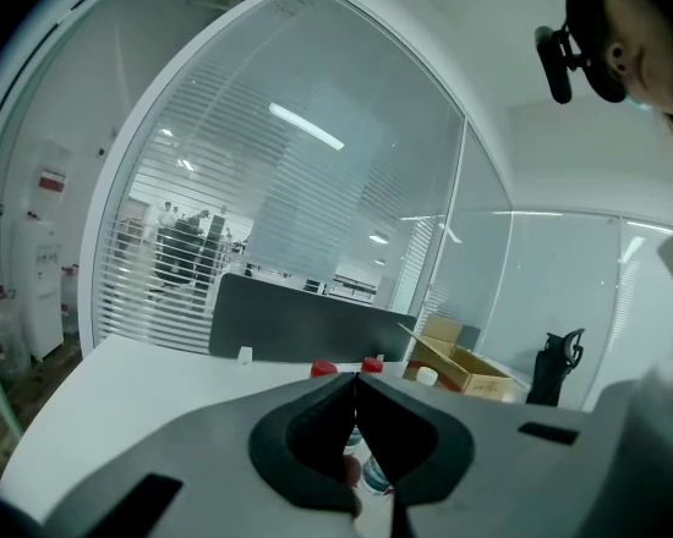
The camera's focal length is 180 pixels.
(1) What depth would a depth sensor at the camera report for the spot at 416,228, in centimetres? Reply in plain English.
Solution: Maybe 82.4 cm.
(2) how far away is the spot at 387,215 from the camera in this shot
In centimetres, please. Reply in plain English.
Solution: About 73.4 cm.
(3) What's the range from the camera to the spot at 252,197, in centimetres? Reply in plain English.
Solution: 50.7 cm, roughly.
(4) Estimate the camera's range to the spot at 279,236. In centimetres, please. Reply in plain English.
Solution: It's roughly 56.4 cm from the lens.
